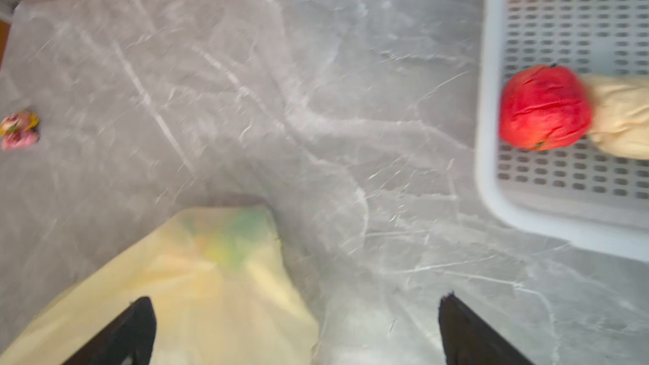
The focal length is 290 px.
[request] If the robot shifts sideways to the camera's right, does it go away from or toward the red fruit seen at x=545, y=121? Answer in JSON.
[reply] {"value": "toward"}
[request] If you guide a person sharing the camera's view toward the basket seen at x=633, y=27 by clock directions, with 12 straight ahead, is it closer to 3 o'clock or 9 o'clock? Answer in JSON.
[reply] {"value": "3 o'clock"}
